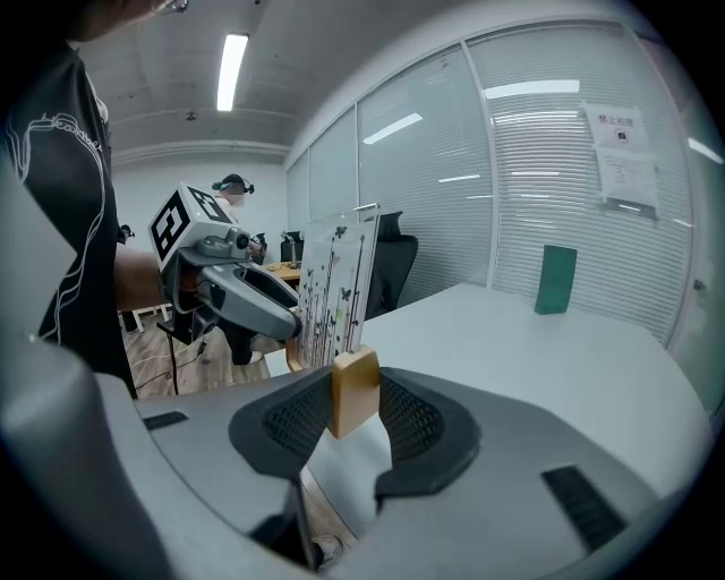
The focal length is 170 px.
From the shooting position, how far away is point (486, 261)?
2.583 feet

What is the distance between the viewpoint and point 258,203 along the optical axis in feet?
9.382

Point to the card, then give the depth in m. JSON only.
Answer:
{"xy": [339, 288], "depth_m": 0.105}

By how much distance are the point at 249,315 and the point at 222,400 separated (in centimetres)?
8.7

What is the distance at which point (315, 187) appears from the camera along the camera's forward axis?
2117mm

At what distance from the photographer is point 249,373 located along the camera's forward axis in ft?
3.957

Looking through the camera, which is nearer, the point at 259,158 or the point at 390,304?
the point at 390,304

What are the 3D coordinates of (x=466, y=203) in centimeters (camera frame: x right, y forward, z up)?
(58.5, 80.9, 46.4)

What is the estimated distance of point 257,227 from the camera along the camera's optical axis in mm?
2933

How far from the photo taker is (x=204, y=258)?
12.9cm

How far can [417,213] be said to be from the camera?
3.502ft

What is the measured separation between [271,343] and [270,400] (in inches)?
76.11

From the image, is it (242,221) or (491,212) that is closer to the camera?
(491,212)

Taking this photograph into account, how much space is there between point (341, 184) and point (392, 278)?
51.85 inches

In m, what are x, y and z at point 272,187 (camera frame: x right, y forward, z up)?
(-1.800, 2.963, 2.019)

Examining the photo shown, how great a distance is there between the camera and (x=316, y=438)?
81 millimetres

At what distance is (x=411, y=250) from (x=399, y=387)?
871 millimetres

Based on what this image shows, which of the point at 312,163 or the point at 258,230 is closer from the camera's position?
the point at 312,163
